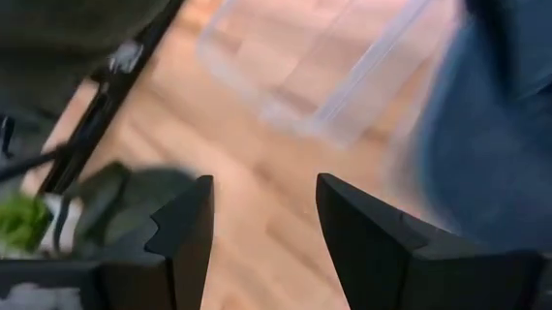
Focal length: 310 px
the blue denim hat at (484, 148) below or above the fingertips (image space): above
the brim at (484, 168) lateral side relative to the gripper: right
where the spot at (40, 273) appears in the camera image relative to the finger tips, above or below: below
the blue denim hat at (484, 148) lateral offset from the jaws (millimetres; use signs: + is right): 142
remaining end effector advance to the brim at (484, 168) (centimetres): 7.9
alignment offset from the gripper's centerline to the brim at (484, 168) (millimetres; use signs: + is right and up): 141, -28
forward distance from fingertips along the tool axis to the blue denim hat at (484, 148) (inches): 3.4
